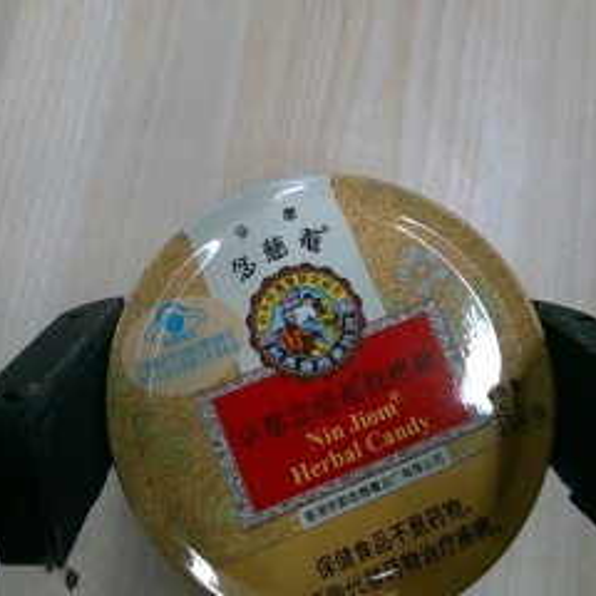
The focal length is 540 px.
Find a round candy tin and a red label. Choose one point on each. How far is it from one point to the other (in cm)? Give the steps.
Round candy tin: pixel (334, 406), depth ≈ 7.8 cm
Red label: pixel (311, 428), depth ≈ 7.7 cm
Difference across the image ≈ 0.4 cm
Depth difference = 7.8 - 7.7 = 0.1 cm
Total distance = √(difference across the image² + depth difference²) = √(0.4² + 0.1²) = 0.4 cm
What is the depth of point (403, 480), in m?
0.076
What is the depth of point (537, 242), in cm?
12.5
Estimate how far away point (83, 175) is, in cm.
12.1
